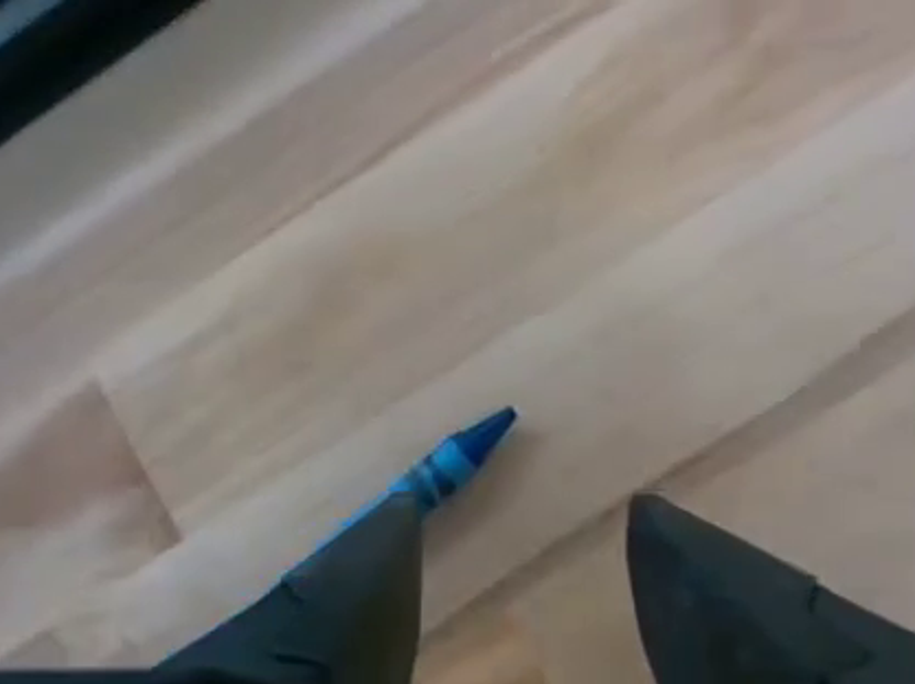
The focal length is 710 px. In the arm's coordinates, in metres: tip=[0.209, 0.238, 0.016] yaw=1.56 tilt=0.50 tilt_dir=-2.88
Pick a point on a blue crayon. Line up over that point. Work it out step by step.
Blue crayon: pixel (453, 463)
Spot straight below the gripper: (535, 520)
Error right in the image: about -0.014 m
Error up in the image: about 0.011 m
Image right, in the arm's axes = (cos(yaw), sin(yaw)) = (cos(1.56), sin(1.56)) = (0.011, 1.000)
Image up, in the arm's axes = (-sin(yaw), cos(yaw)) = (-1.000, 0.011)
Move = error right * image right + error up * image up = -0.014 * (0.011, 1.000) + 0.011 * (-1.000, 0.011) = (-0.011, -0.014) m
New position = tip + move = (0.209, 0.238) + (-0.011, -0.014) = (0.198, 0.224) m
Length of the move = sqrt((-0.011)^2 + (-0.014)^2) = 0.018 m
Lined up to begin with (within 0.02 m)? 0.018 < 0.02, so yes
